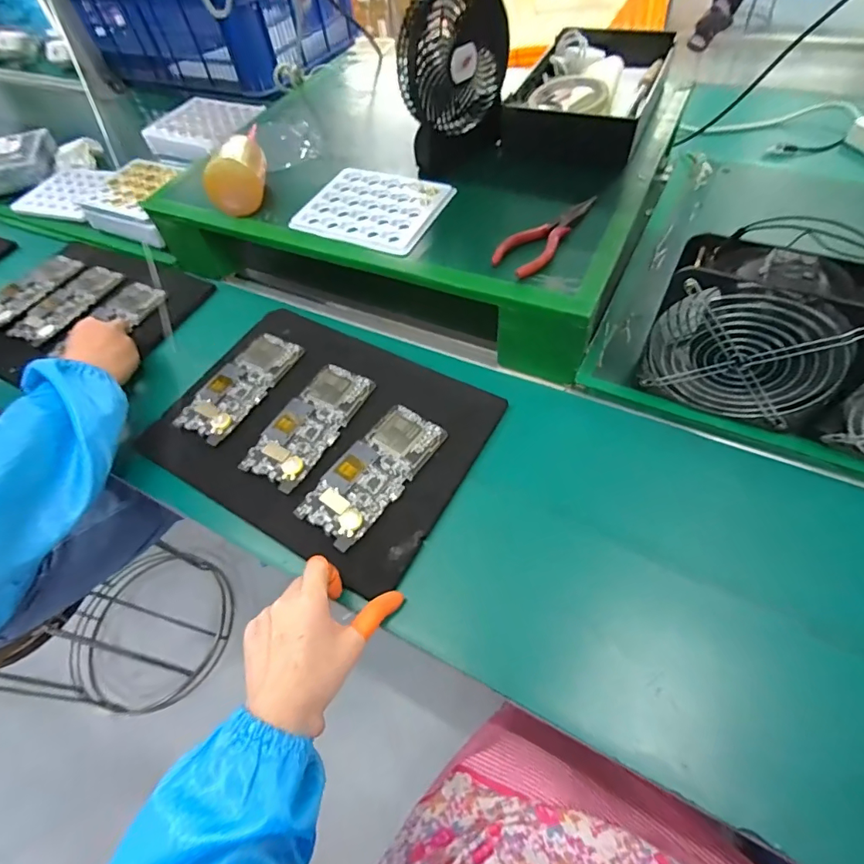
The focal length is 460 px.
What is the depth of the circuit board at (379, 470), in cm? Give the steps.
Opposite edges: (424, 418), (321, 529)
Physical size across the line of sight: about 15.1 cm
Apparent size = sqrt((424 - 321)^2 + (529 - 418)^2) = 151 px
Depth = focal length * physical size / apparent size = 460 * 15.1 / 151 = 46.0 cm
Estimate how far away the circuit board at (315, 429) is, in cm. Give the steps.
Opposite edges: (351, 372), (264, 476)
Physical size across the line of sight: about 14.9 cm
Apparent size = sqrt((351 - 264)^2 + (476 - 372)^2) = 136 px
Depth = focal length * physical size / apparent size = 460 * 14.9 / 136 = 50.4 cm
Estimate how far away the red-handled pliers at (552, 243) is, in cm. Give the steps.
Opposite edges: (492, 254), (592, 207)
Physical size across the line of sight: about 11.8 cm
Apparent size = sqrt((592 - 492)^2 + (254 - 207)^2) = 110 px
Depth = focal length * physical size / apparent size = 460 * 11.8 / 110 = 49.3 cm
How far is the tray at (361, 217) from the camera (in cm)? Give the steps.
Opposite edges: (288, 225), (455, 190)
Physical size across the line of sight: about 20.4 cm
Apparent size = sqrt((455 - 288)^2 + (225 - 190)^2) = 171 px
Depth = focal length * physical size / apparent size = 460 * 20.4 / 171 = 54.9 cm
